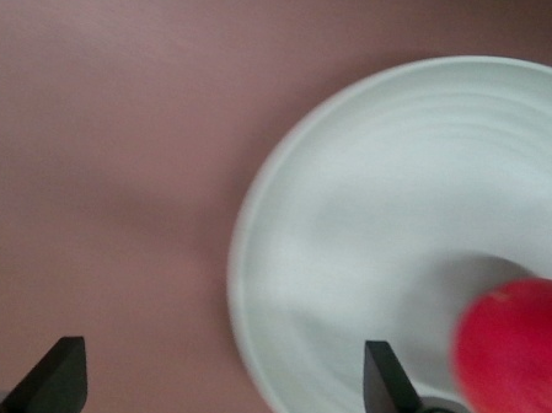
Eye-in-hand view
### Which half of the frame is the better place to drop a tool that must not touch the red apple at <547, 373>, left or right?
left

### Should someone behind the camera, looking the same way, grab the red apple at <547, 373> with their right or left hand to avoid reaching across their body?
right

